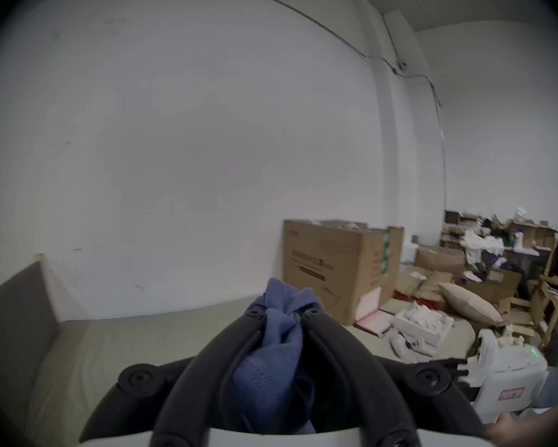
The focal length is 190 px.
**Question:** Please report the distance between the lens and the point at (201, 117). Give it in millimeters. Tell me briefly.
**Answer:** The range from the camera to the point at (201, 117) is 920mm.

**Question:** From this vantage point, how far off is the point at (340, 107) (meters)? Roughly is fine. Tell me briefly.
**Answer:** The point at (340, 107) appears at a camera distance of 1.57m.

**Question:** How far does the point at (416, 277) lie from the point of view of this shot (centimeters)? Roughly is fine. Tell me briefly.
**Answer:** From the viewpoint of this photo, the point at (416, 277) is 125cm away.

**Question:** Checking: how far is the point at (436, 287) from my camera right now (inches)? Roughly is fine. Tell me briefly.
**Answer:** Measured from the camera, the point at (436, 287) is 41in away.

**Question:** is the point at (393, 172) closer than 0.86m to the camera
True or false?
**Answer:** false

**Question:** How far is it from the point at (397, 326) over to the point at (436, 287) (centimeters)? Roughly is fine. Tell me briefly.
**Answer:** A string stretched from the point at (397, 326) to the point at (436, 287) would measure 63cm.

